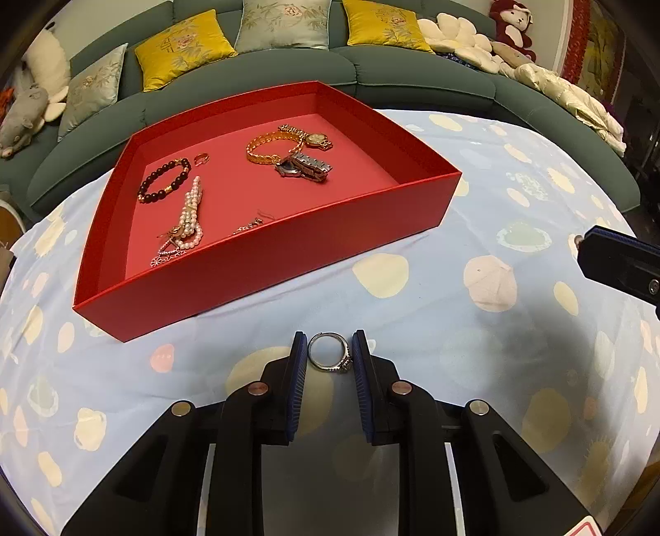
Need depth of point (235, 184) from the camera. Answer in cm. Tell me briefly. The camera is separated from point (235, 184) by 20.4 cm.
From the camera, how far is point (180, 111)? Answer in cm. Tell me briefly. Point (180, 111) is at a depth of 55.8 cm.
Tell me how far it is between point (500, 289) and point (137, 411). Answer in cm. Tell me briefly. In the real scene, point (500, 289) and point (137, 411) are separated by 24.5 cm, point to point.
